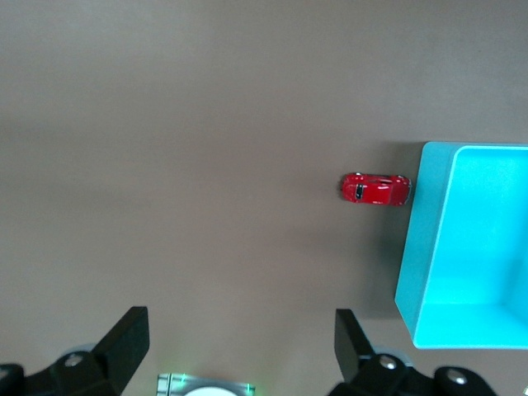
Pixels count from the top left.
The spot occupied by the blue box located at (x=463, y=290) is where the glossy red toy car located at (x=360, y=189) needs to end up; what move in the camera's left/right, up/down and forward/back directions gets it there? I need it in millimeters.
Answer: 221 millimetres to the right; 185 millimetres down; 96 millimetres forward
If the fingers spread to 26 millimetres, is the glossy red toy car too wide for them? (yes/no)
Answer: Yes
